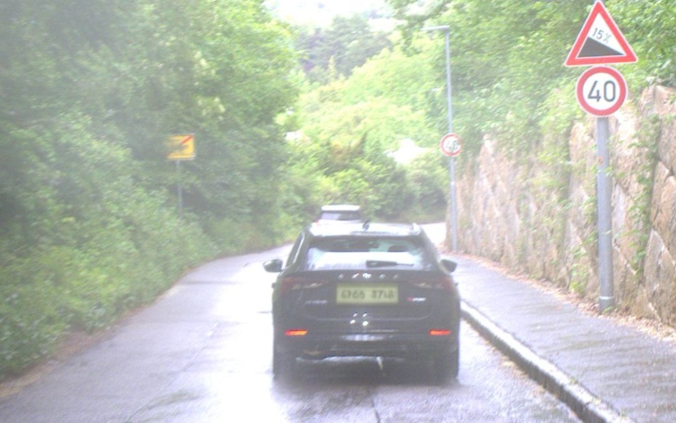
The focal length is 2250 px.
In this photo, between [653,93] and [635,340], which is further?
[653,93]

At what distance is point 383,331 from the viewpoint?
1974 cm

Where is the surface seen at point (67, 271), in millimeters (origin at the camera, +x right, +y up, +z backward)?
(-3396, -744, -28155)

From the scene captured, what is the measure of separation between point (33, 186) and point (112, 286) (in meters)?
1.71

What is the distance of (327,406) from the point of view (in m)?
17.9

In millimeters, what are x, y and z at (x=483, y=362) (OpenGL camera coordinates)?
(1480, -1531, -22978)

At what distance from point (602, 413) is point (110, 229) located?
53.1 feet

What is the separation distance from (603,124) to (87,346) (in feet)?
32.5

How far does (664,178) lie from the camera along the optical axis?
25.3 metres

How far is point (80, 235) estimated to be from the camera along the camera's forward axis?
30.9 m

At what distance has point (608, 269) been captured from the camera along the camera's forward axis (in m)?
30.1

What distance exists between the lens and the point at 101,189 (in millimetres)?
34986

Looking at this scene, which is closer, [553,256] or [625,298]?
[625,298]

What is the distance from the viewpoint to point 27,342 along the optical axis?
20.3 metres

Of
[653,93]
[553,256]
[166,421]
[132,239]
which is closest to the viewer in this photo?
[166,421]

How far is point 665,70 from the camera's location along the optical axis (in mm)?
29807

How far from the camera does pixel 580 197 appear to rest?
3447 centimetres

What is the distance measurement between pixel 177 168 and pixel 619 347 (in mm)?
31298

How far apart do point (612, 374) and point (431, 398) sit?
60.2 inches

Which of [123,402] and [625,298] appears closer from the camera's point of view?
[123,402]

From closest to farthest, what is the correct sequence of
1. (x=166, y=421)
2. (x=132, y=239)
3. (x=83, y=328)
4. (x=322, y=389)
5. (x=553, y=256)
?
(x=166, y=421) → (x=322, y=389) → (x=83, y=328) → (x=132, y=239) → (x=553, y=256)

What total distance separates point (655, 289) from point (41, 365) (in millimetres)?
7923

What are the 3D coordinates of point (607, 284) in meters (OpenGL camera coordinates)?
(3.52, -0.94, -29.54)
